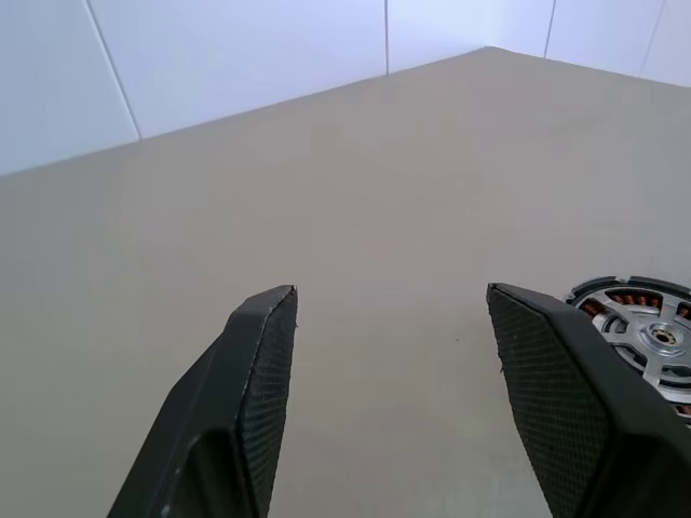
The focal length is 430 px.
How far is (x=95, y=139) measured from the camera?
51.7 centimetres

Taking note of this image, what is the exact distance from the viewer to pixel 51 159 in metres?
0.505

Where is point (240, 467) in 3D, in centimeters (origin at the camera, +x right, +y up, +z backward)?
(-1.5, -3.0, -6.1)

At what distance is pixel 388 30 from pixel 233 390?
690 millimetres

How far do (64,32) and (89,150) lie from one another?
0.427 ft

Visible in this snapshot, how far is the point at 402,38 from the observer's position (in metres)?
0.655

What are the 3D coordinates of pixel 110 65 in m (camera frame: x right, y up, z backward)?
(-0.273, 0.230, -0.485)

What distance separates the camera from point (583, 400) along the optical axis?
62 mm

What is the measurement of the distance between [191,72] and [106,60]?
95mm

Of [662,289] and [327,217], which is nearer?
[662,289]

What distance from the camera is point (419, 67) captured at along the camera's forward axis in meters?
0.700

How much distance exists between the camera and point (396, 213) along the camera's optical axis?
0.317 meters

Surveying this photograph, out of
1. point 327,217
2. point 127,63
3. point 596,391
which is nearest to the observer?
point 596,391

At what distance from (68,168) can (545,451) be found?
0.567 metres

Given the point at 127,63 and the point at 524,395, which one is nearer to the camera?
the point at 524,395

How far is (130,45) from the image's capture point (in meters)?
0.483

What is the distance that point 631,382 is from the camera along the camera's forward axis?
0.203 ft
